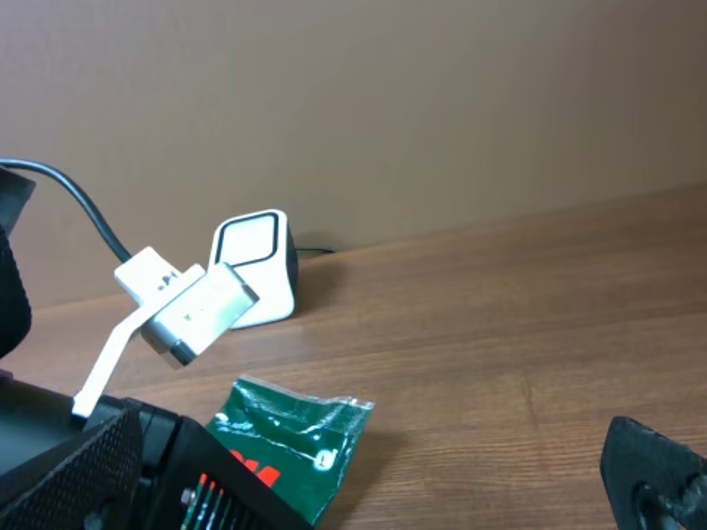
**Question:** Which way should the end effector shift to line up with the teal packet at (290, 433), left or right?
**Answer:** left

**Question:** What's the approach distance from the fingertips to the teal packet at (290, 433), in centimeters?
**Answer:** 18.2 centimetres

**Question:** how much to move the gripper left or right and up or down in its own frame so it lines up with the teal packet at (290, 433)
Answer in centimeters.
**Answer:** left 5.8 centimetres, down 17.6 centimetres

